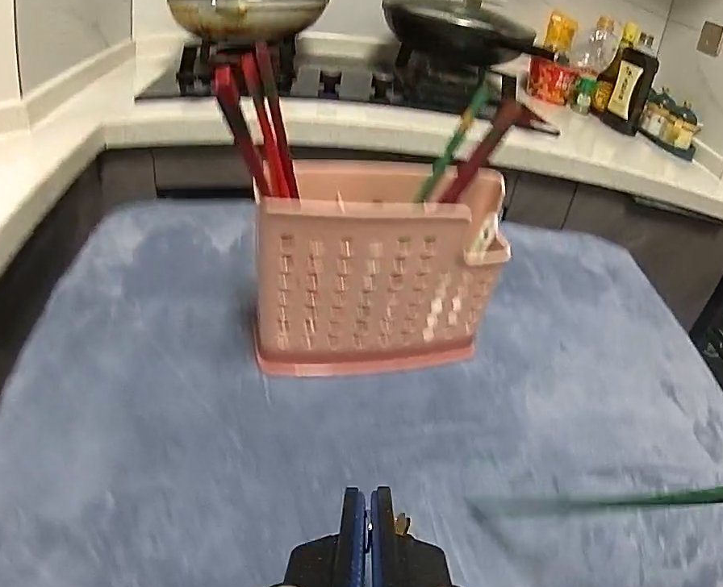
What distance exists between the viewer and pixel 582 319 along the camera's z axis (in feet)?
1.62

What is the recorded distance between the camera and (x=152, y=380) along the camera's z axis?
359 millimetres

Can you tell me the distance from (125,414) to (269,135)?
0.23m

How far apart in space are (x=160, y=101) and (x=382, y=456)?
2.281 feet

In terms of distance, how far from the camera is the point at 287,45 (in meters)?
0.94

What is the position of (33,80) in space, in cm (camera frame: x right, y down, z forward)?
(-53.3, -37.8, 63.7)

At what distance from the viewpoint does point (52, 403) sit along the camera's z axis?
1.072ft

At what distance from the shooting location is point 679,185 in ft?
2.72

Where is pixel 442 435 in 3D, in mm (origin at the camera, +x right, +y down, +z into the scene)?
(60, 104, 353)

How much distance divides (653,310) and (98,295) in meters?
0.62

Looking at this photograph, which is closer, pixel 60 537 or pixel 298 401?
pixel 60 537

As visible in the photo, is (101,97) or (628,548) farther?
(101,97)

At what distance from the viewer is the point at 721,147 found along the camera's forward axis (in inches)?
38.59

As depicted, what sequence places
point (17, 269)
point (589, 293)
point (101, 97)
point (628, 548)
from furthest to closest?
point (101, 97) → point (589, 293) → point (17, 269) → point (628, 548)

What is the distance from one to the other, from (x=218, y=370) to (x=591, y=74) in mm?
1205

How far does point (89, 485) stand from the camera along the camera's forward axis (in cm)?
28.1

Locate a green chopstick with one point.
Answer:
[649, 496]

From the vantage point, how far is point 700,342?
110.7cm

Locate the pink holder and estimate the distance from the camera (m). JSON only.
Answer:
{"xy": [367, 285], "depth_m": 0.343}
